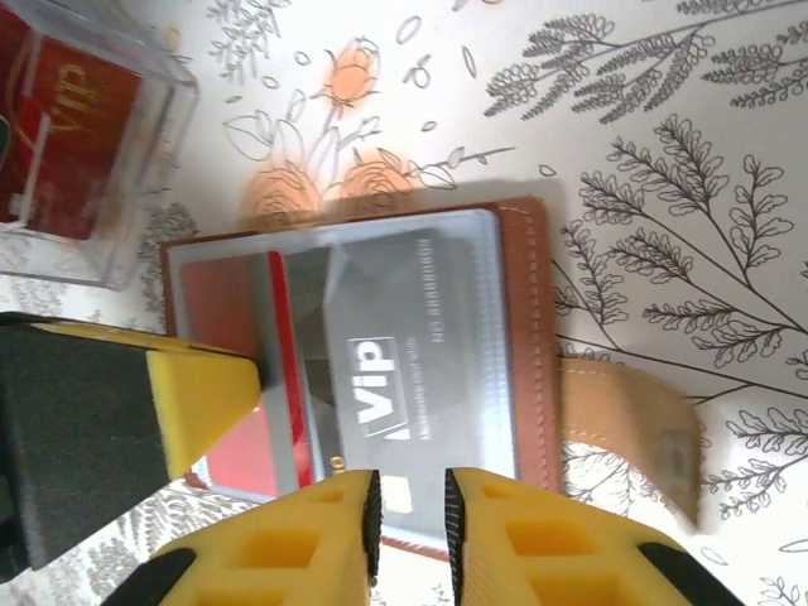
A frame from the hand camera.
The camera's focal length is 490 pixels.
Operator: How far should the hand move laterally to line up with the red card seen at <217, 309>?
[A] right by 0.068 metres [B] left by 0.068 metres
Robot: B
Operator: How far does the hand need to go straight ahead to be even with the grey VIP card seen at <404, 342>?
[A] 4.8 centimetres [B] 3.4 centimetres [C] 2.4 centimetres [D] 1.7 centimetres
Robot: A
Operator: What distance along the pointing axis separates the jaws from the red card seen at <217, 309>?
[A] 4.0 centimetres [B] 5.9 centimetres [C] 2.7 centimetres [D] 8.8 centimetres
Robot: D
